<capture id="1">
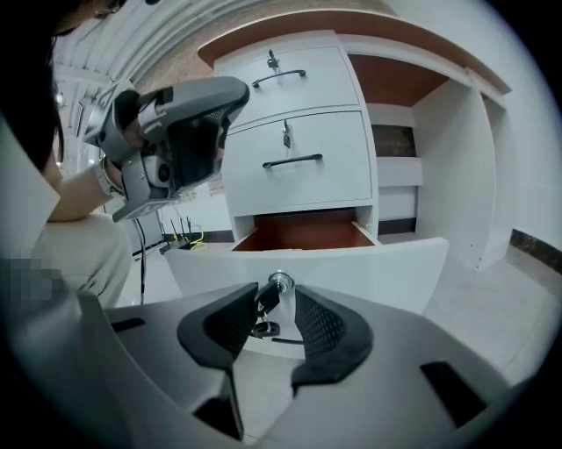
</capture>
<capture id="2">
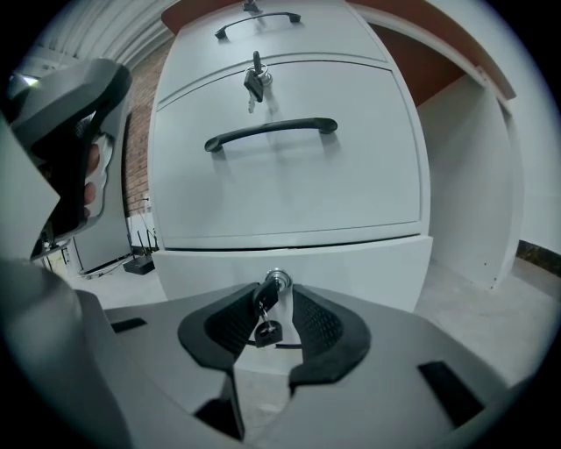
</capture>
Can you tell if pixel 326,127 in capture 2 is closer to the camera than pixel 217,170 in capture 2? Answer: Yes
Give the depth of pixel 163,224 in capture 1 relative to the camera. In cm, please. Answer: 108.3 centimeters, roughly.
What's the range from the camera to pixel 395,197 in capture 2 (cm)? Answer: Approximately 9.8 centimeters.
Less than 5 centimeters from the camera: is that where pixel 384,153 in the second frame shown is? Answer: No
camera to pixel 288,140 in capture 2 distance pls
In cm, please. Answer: Looks like 10.3 centimeters.
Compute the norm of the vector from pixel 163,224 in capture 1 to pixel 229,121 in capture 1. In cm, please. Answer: Estimated: 147.3 centimeters.
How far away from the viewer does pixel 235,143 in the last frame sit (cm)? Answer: Around 10.9 centimeters.
